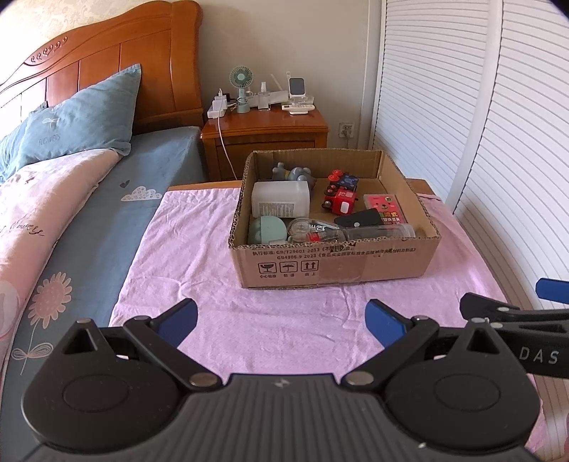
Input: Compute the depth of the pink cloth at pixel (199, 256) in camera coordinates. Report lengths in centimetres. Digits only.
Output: 37.4
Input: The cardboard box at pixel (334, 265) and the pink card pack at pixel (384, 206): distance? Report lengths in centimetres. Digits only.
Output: 15.9
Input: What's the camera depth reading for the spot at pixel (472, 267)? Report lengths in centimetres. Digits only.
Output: 32.8
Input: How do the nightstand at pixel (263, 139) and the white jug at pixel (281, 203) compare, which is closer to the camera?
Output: white jug
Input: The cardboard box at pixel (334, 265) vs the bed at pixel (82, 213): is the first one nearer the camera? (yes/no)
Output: yes
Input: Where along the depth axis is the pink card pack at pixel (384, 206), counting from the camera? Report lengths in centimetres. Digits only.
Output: 39.3
